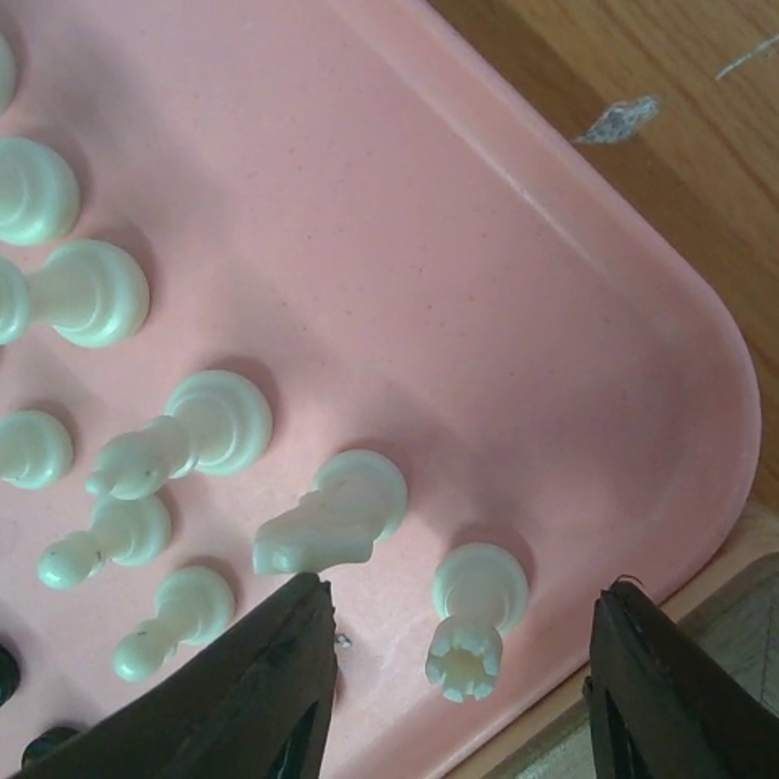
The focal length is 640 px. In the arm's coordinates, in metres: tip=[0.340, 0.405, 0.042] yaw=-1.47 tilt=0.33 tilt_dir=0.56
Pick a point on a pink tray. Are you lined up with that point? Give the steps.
Pink tray: at (361, 231)
Spot straight below the gripper: (486, 559)
Gap right in the image ≈ -0.023 m
Gap up in the image ≈ 0.059 m
Image right, in the arm's axes = (cos(yaw), sin(yaw)) = (cos(-1.47), sin(-1.47)) = (0.101, -0.995)
Image up, in the arm's axes = (-sin(yaw), cos(yaw)) = (0.995, 0.101)
Move = gap right · image right + gap up · image up = -0.023 · (0.101, -0.995) + 0.059 · (0.995, 0.101) = (0.056, 0.029) m
Goal = tip + move = (0.340, 0.405) + (0.056, 0.029) = (0.396, 0.434) m
Distance to move = √(0.056² + 0.029²) = 0.063 m
Lined up (within 0.02 m)? 0.063 ≥ 0.02, so no
